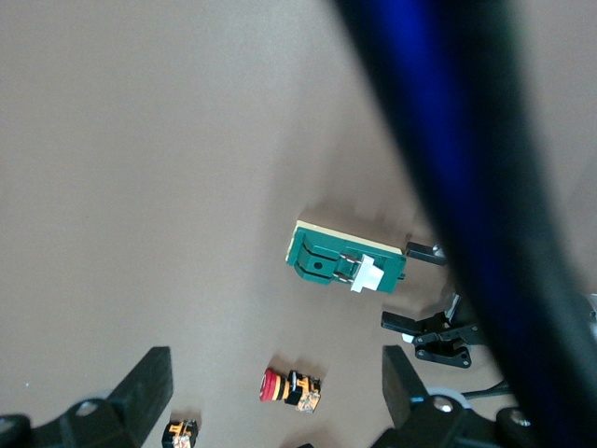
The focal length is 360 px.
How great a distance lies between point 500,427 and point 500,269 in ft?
1.127

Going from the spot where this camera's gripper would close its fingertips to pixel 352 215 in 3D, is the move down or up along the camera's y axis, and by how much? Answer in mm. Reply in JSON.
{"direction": "up", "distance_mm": 71}

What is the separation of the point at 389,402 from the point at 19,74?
1.379 feet

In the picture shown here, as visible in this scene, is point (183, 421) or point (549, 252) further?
point (183, 421)

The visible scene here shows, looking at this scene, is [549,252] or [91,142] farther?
[549,252]

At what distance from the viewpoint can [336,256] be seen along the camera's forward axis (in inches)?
13.78

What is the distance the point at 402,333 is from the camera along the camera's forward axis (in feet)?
1.375

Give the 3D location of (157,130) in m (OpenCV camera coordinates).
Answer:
(-0.142, -0.094, 0.355)

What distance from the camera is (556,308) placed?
37.1 centimetres

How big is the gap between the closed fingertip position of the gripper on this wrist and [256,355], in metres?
0.323

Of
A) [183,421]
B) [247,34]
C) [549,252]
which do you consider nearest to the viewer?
[247,34]

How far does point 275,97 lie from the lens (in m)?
0.339

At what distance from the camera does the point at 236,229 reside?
394mm

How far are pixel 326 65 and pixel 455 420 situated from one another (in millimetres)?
303

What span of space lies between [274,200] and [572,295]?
1.099 feet

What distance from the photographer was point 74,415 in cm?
10.2

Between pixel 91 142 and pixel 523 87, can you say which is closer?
pixel 523 87

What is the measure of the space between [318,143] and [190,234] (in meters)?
0.172

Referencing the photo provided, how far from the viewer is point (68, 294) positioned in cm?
44.0

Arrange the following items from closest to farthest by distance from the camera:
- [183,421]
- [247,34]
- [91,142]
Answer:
[247,34], [91,142], [183,421]

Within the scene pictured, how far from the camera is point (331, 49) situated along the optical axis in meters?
0.321

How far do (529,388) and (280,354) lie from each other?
0.947 ft

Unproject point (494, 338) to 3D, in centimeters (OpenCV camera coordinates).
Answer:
(22.8, 13.2, 42.0)

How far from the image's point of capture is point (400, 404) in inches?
4.80

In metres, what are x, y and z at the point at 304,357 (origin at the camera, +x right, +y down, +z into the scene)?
(0.005, 0.169, 0.463)

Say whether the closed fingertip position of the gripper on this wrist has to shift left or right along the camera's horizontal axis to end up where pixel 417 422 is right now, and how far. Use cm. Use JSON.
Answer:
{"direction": "right", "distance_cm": 4.3}

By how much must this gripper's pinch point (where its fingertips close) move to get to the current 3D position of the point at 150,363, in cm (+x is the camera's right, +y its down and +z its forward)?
(-4.5, -0.9, -3.1)
